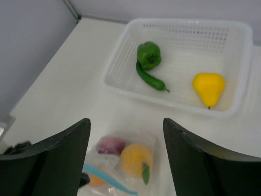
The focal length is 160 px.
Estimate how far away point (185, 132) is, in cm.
10.6
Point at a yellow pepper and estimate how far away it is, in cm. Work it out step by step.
Position in the image: (208, 86)
Opposite edges: (201, 72), (218, 98)
Size in the image = √((218 - 201)² + (98 - 72)²) = 31 px
Real size ≈ 7.8 cm
Depth = focal length × real size / size in the image = 160 × 7.8 / 31 = 40.3 cm
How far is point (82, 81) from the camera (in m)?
0.612
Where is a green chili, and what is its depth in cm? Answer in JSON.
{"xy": [150, 79], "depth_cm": 48.6}
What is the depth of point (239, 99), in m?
0.323
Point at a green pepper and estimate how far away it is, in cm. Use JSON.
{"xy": [148, 55], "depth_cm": 48.6}
